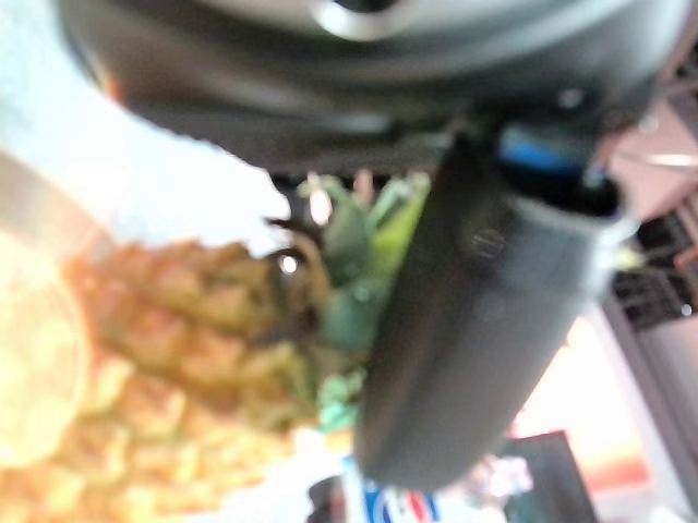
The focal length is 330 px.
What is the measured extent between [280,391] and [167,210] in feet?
0.686

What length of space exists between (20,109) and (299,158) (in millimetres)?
197

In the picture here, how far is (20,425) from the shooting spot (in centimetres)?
11.5

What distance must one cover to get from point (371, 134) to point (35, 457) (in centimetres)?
15.8

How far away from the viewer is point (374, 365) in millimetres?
82

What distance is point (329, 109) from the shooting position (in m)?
0.052

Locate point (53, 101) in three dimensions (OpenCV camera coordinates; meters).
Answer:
(-0.174, -0.097, 0.183)

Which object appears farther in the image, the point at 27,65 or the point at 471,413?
the point at 27,65

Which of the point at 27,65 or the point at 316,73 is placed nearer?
the point at 316,73

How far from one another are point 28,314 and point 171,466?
0.079 meters

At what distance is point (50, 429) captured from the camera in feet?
0.385

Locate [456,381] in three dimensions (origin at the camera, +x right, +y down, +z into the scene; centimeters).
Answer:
(1.7, 2.1, 6.4)

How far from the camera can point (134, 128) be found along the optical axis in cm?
23.5

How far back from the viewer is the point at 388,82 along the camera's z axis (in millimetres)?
48

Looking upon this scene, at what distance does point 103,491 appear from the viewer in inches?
4.75

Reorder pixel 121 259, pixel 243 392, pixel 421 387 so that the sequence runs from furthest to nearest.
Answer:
pixel 121 259
pixel 243 392
pixel 421 387

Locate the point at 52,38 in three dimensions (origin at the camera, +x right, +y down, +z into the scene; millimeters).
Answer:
(-181, -137, 186)

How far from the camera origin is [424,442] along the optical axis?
75 mm

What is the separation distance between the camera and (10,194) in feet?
0.462

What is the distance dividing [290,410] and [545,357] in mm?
82

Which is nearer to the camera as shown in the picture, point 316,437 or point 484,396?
point 484,396

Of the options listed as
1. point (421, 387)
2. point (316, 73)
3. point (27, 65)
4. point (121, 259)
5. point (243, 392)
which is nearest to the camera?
point (316, 73)

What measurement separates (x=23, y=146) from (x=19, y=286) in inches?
3.41
